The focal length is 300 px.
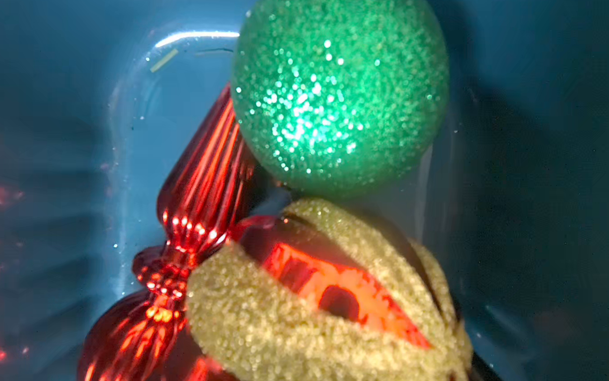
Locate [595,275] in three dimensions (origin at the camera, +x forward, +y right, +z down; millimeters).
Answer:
(64, 65, 18)

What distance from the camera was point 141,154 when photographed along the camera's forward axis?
12.0 centimetres

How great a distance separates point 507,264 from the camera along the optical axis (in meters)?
0.094

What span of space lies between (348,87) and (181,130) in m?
0.074

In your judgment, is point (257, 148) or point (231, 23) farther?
point (231, 23)

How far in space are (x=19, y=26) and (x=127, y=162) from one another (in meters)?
0.049

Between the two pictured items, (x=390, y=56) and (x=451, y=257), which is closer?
(x=390, y=56)

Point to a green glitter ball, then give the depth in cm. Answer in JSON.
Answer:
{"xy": [339, 73], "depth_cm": 7.0}

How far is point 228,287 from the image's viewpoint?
0.068 meters

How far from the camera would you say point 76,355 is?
0.380 feet

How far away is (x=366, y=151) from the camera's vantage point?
0.074m

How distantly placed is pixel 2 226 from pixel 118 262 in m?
0.040

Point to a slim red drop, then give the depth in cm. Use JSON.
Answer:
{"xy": [197, 203], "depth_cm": 9.7}

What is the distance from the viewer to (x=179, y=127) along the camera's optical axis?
11.8cm

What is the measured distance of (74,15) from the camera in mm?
88

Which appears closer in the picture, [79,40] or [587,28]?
[587,28]

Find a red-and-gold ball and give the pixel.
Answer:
(309,324)

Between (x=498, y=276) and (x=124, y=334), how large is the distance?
12.1 cm

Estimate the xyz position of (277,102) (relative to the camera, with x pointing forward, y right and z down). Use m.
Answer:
(0.075, -0.007, -0.021)

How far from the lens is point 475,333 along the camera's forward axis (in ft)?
0.346
